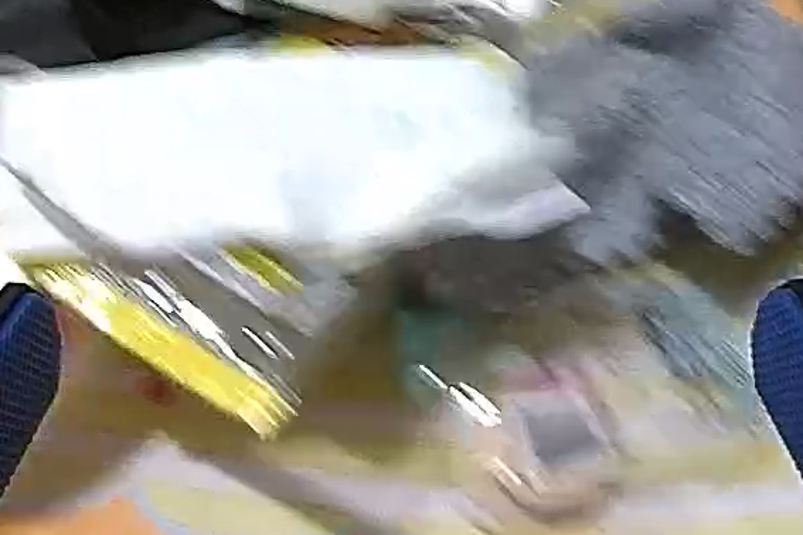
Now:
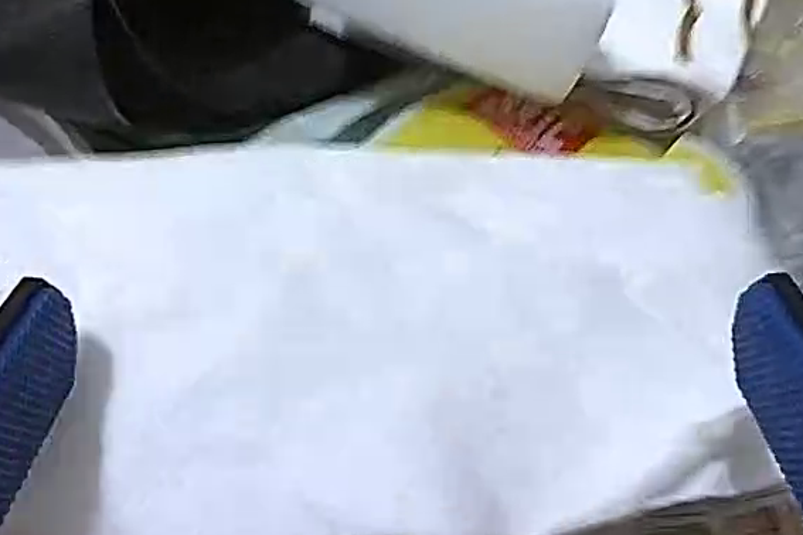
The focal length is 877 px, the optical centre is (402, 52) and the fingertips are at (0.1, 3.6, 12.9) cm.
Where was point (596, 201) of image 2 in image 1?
[392, 70]
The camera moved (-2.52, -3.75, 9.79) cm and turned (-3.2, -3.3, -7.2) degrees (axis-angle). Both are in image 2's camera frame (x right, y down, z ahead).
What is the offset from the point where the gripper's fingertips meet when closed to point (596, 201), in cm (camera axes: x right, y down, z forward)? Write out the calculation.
Same point in image 1: (392, 70)
Lens distortion: small
Without the rotation = (392, 70) rotated by (3.2, 3.3, 7.2) degrees = (443, 23)
Parallax in y = 23 - 201 = -178 px
Pixels from centre = 23 - 52 = -29 px
Depth = (focal length × move down - pixels from centre × move ahead) / parallax = (877 × (-3.75) - (-29) × 9.79) / (-178) = (-3288.75 - (-283.91)) / (-178) = -3004.84 / (-178) = 16.9 cm
Right of the camera = (x - centre x) × depth / focal length = (596 - 402) × 16.9 / 877 = 3.7 cm
Down from the camera = (y - centre y) × depth / focal length = (201 - 52) × 16.9 / 877 = 2.9 cm
Offset = (right, down, depth) - fingertips = (3.7, 2.9, 16.9) - (0.1, 3.6, 12.9) = (3.6, -0.7, 4.0) cm
If I closed now, would that point be between the fingertips? no
